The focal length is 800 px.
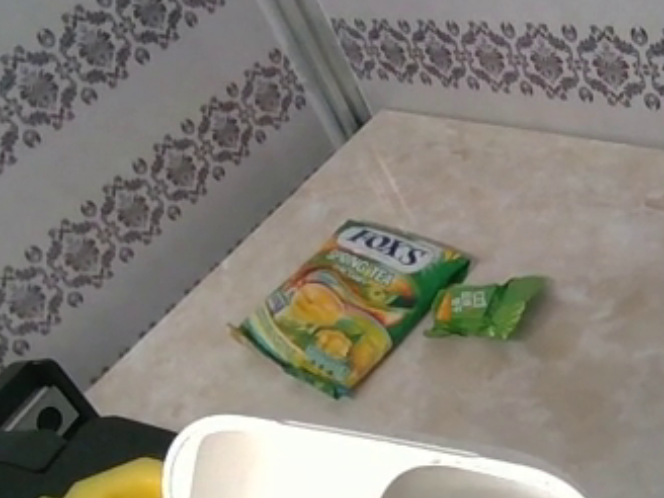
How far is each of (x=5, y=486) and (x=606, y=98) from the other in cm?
57.2

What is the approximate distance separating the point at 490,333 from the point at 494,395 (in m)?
0.044

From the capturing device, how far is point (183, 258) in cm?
79.9

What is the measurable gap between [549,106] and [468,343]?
0.240 meters

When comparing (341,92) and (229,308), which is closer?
(229,308)

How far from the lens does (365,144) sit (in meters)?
0.805

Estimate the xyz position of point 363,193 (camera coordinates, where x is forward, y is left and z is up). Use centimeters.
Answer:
(73.9, -3.1, 5.1)

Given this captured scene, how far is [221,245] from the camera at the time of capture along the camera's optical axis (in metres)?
0.824

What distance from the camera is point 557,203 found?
1.998 feet

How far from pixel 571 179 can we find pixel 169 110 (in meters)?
0.372

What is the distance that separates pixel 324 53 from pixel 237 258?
0.234 meters

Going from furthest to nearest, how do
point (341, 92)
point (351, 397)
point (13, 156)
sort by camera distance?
point (341, 92) > point (13, 156) > point (351, 397)

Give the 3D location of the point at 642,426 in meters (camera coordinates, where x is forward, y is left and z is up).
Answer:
(0.434, -0.178, -0.101)

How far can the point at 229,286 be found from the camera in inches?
28.53

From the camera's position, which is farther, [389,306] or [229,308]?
[229,308]

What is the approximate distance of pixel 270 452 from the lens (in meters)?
0.106

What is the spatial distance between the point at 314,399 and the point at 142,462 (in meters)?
0.445

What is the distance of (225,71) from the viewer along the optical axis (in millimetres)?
786

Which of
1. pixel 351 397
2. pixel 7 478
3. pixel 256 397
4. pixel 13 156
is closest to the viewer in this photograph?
pixel 7 478

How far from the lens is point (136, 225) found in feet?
2.501

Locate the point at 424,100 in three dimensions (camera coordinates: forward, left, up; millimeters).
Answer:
(785, -92, 146)

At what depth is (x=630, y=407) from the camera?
0.446 meters

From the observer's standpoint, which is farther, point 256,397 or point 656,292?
point 256,397
